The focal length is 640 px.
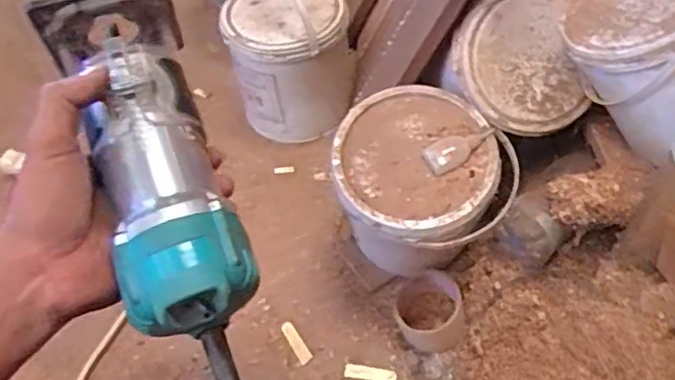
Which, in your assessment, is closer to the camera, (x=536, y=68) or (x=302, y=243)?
(x=536, y=68)

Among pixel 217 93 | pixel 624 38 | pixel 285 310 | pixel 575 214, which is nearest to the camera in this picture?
pixel 624 38

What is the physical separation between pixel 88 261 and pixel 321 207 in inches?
23.80

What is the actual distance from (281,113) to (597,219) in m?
0.517

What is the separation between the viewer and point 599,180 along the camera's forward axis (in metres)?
0.681

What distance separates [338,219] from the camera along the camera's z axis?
96.3 centimetres

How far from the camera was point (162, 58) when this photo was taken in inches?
16.73

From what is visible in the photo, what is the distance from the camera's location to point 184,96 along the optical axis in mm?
433

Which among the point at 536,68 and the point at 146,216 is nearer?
the point at 146,216

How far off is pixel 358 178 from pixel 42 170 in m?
0.392

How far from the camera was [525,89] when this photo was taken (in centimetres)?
73.4

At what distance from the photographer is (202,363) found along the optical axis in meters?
0.829

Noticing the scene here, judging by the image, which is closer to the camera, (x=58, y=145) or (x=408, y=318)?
(x=58, y=145)

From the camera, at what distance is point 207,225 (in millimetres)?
368

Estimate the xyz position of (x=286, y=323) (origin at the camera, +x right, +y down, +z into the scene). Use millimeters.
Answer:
(-62, 169, 847)

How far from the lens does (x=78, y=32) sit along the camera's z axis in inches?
17.99

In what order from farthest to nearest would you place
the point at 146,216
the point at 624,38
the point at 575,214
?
the point at 575,214 > the point at 624,38 > the point at 146,216

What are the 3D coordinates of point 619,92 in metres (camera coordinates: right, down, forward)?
(0.288, -0.098, 0.615)

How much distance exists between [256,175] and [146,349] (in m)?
0.303

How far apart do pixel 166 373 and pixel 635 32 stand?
0.665 meters

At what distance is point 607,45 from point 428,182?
0.790 ft

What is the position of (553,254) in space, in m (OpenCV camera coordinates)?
(0.285, 0.085, 0.820)

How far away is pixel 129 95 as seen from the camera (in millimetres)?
404
